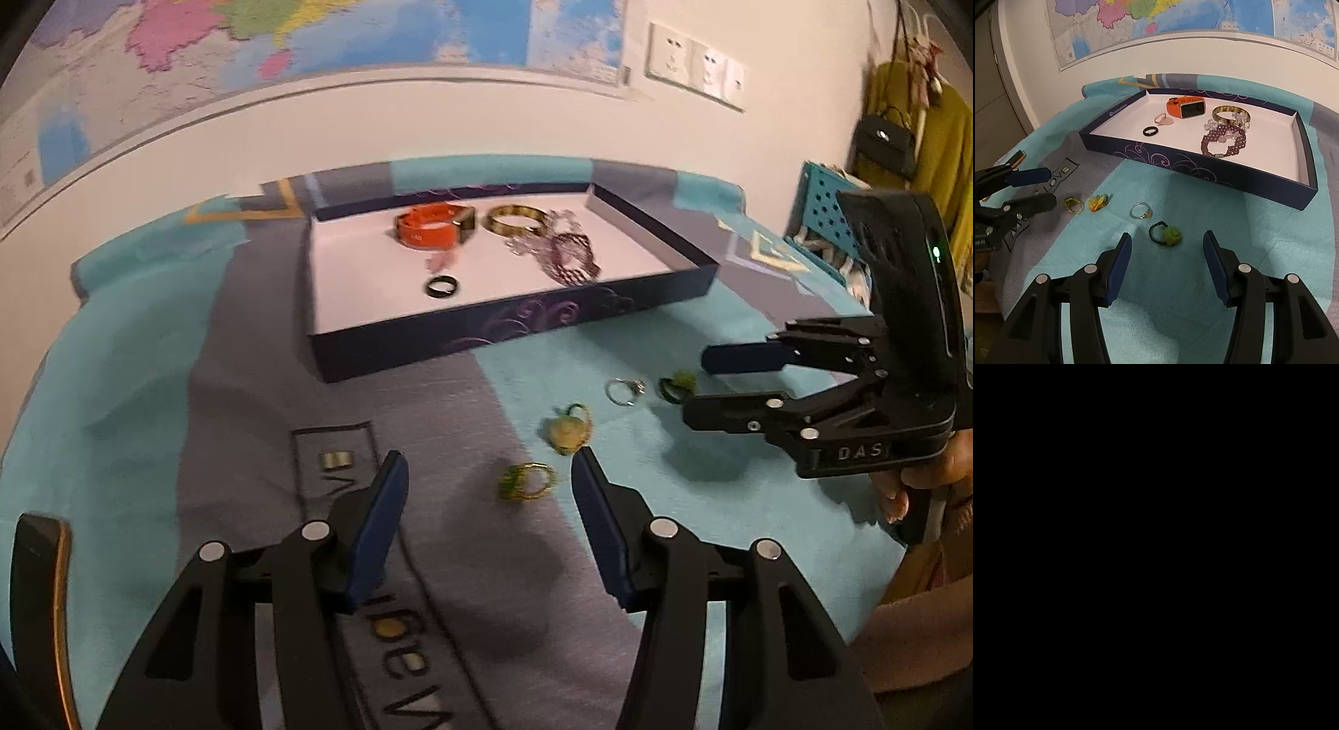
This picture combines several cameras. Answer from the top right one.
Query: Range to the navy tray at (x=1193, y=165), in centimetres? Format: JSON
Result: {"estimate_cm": 15.9}
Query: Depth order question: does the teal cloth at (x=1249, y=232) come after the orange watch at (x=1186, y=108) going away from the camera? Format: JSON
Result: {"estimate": false}
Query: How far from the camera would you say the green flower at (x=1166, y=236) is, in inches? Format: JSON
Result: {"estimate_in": 5.0}
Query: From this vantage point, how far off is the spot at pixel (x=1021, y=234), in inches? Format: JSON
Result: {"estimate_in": 6.1}
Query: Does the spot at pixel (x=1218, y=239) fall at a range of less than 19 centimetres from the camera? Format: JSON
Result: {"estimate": true}
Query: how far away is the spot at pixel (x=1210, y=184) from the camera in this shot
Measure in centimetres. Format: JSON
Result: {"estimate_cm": 16.1}
